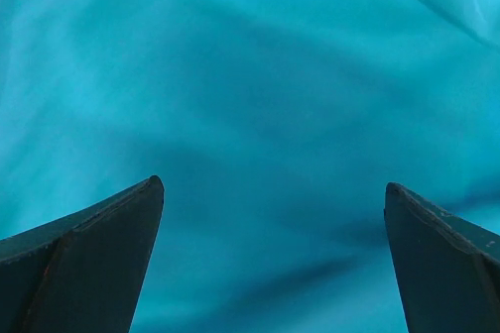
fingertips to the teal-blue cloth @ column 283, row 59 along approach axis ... 2.4 in
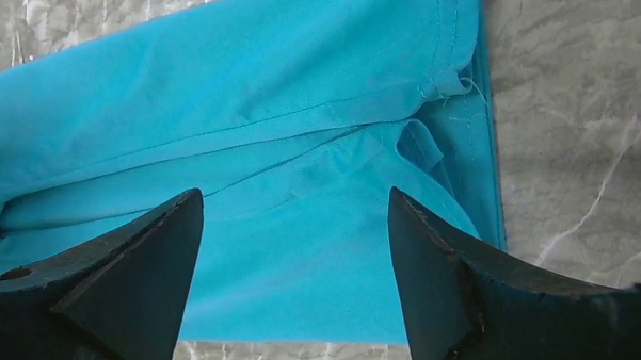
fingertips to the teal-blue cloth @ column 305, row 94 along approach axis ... 3.4 in
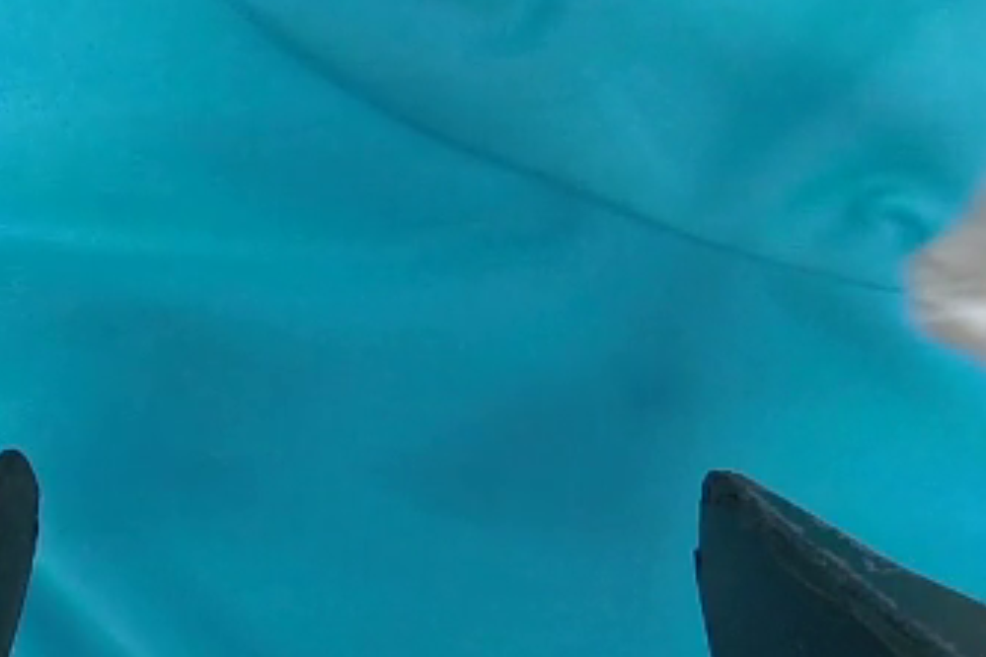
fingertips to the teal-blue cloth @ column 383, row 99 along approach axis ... 2.8 in
